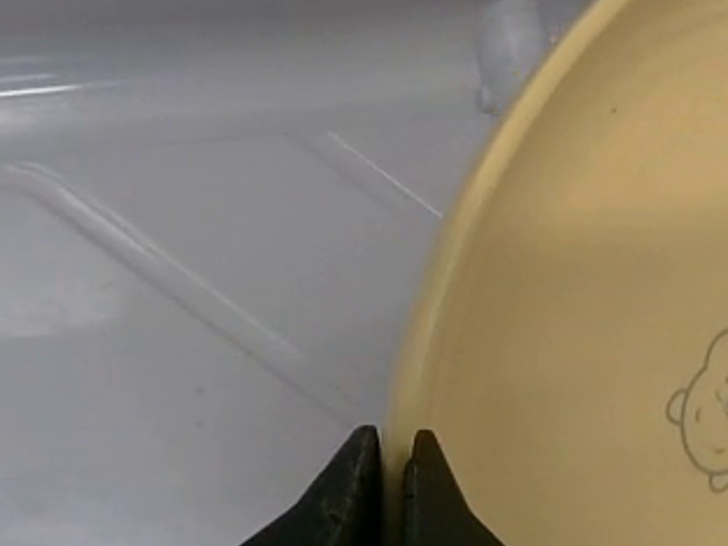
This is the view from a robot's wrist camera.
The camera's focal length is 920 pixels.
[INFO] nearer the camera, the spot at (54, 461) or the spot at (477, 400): The spot at (477, 400).
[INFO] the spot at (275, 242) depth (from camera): 0.344 m.
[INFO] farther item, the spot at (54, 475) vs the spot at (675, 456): The spot at (54, 475).
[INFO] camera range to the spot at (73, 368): 0.321 m.
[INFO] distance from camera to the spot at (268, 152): 0.354 m.
